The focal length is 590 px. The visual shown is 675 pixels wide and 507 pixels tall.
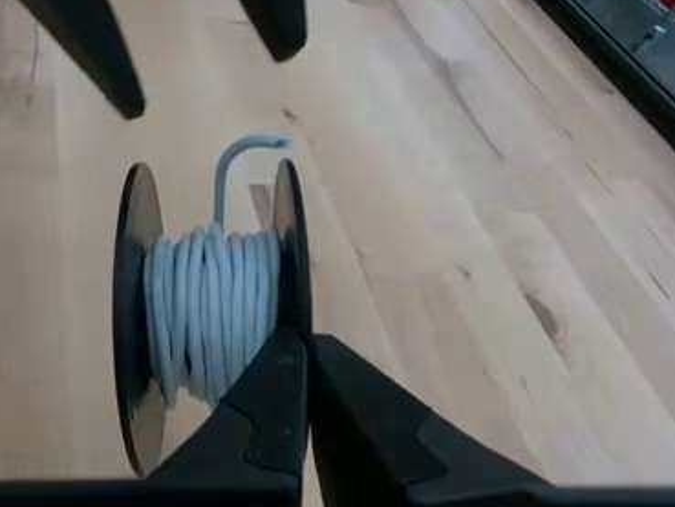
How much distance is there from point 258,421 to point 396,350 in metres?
0.20

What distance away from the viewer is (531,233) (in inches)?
13.98

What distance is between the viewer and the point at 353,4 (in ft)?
1.53

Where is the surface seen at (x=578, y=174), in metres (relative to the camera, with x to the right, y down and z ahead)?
(0.157, -0.052, 0.419)

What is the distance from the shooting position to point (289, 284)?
11.5cm

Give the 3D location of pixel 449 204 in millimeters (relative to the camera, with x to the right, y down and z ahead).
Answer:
(61, -28, 344)

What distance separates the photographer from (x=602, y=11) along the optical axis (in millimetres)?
3120

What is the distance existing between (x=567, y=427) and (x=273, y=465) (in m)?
0.24

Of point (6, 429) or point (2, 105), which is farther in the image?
point (2, 105)

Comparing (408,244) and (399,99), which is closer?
(408,244)

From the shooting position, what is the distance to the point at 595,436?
0.27m

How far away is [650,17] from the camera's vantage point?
289.1 centimetres

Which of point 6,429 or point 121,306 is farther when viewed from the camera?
point 6,429

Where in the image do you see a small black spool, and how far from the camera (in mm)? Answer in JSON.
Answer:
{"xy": [209, 310], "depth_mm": 110}

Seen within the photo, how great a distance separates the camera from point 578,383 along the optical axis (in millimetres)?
291

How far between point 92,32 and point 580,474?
0.820 feet

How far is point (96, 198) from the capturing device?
0.828ft

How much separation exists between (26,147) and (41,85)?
1.92 inches
